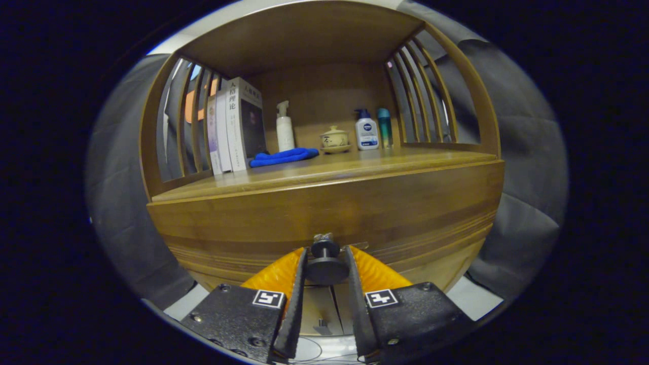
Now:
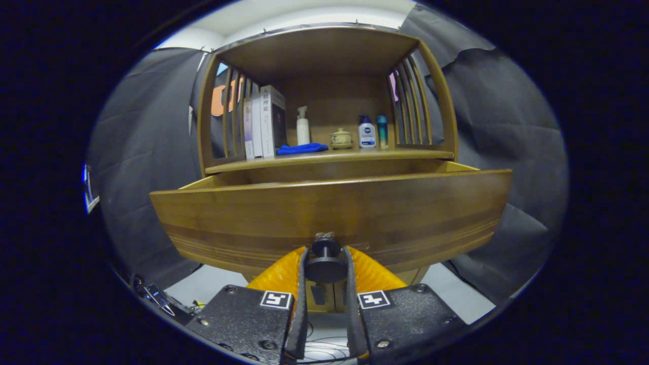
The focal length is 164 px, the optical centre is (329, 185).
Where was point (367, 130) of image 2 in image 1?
[367, 126]
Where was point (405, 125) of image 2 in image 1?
[415, 118]
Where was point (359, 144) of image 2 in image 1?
[357, 146]
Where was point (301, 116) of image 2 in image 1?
[282, 114]
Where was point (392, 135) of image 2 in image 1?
[396, 132]
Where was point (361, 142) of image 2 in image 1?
[361, 143]
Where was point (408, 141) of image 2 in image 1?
[420, 138]
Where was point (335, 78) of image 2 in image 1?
[322, 66]
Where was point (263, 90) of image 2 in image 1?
[230, 85]
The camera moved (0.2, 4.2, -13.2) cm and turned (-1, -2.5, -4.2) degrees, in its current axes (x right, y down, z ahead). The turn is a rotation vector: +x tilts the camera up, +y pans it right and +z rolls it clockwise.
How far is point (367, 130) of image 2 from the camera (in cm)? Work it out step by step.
In image 1: (367, 126)
Lens distortion: too large to triangulate
Depth ≈ 54.0 cm
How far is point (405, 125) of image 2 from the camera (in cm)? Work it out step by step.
In image 1: (415, 118)
Lens distortion: too large to triangulate
Depth ≈ 46.1 cm
